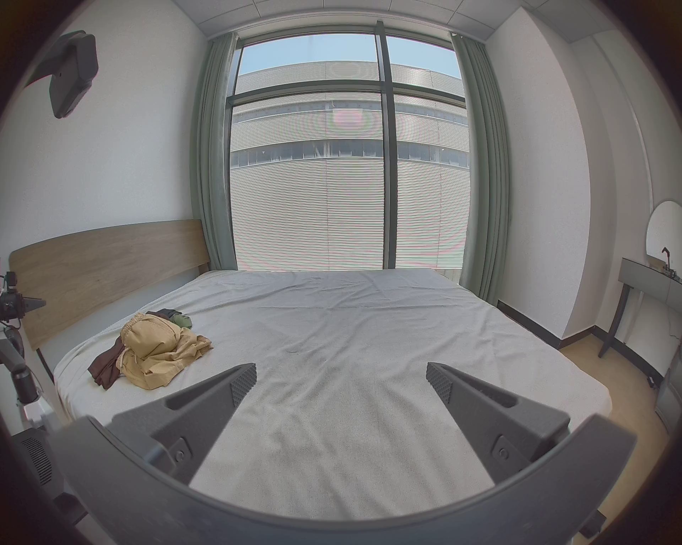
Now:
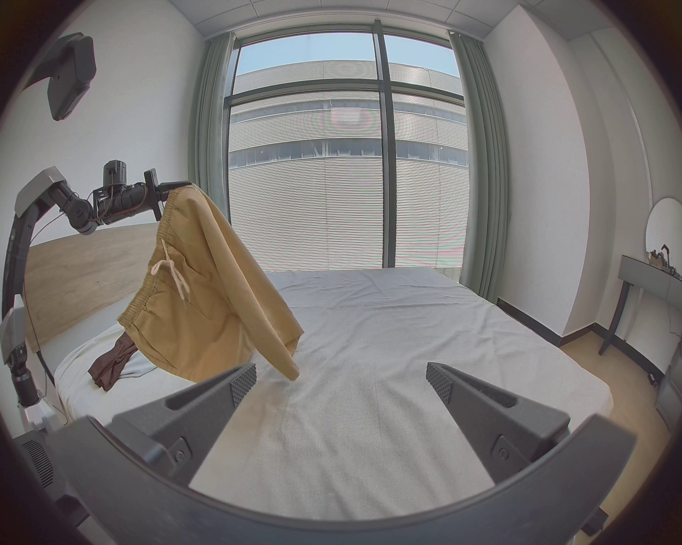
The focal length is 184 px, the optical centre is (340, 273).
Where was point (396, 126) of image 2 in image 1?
[397, 127]
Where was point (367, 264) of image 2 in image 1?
[367, 265]
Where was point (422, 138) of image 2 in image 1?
[423, 140]
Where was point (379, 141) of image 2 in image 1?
[380, 142]
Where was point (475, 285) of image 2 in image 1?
[475, 287]
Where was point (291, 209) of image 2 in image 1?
[292, 210]
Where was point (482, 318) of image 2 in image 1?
[482, 320]
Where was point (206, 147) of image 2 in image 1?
[208, 147]
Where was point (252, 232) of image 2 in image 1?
[253, 232]
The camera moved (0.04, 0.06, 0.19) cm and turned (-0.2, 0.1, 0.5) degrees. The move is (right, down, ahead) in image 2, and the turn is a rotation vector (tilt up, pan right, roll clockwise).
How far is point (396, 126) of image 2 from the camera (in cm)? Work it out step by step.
Same point in image 1: (397, 127)
Lens distortion: too large to triangulate
Estimated depth ≈ 124.9 cm
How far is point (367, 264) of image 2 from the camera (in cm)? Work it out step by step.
Same point in image 1: (367, 265)
Lens distortion: small
Without the rotation = (367, 265) rotated by (0.2, -0.1, -0.5) degrees = (367, 264)
Disparity in x = 367 - 367 = 0 px, too small to triangulate
Estimated depth ≈ 161.9 cm
